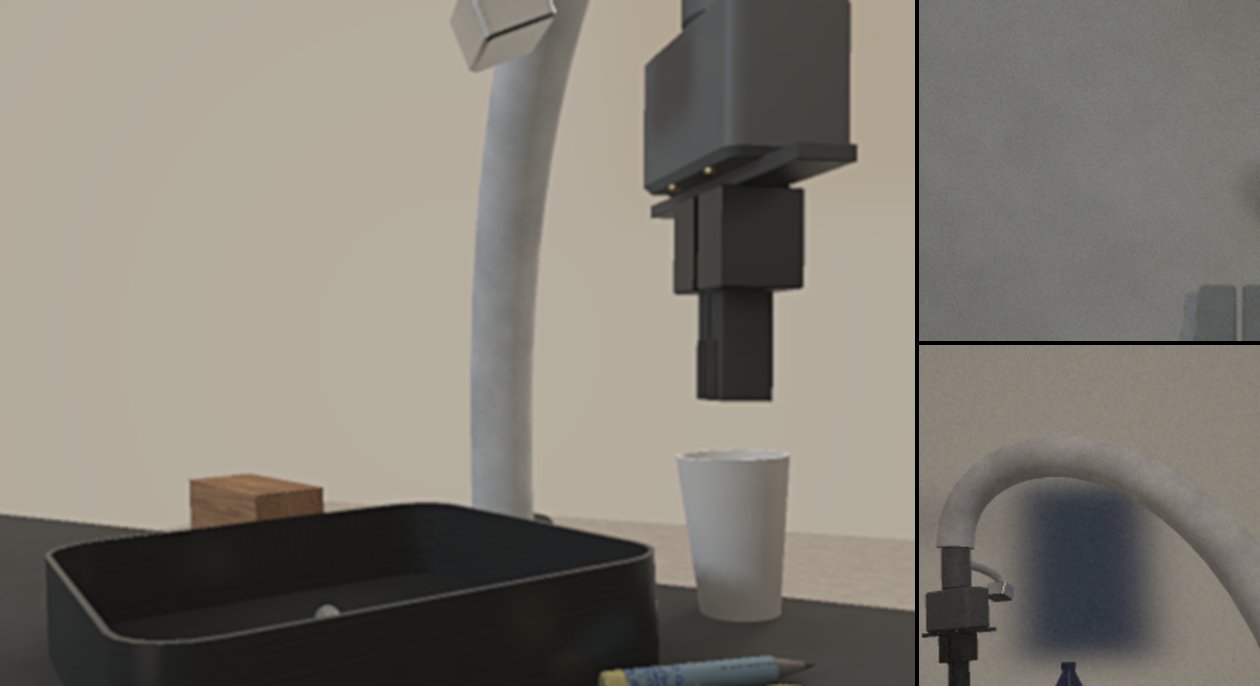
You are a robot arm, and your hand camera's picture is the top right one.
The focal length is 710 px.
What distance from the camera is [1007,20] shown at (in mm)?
278

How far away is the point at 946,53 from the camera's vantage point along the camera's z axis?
0.29 meters

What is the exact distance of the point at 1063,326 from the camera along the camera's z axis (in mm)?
317

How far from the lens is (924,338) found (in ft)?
1.08

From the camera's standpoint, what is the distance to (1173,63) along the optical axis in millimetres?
272

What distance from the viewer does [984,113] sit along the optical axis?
29.1cm
